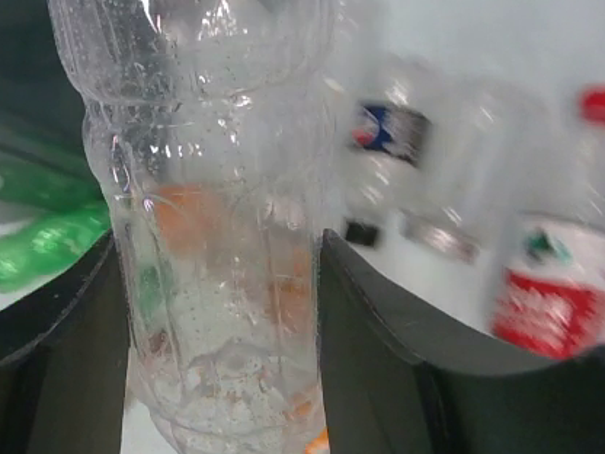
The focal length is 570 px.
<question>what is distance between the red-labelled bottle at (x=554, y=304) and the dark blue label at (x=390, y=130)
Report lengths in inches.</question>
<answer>roughly 6.5 inches</answer>
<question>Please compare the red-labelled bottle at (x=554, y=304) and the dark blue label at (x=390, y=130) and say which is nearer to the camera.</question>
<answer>Should be the red-labelled bottle.</answer>
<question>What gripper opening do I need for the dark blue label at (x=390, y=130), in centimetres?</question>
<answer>Somewhere near 3.7 centimetres.</answer>
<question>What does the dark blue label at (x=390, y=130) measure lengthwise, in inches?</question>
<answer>2.1 inches or so.</answer>
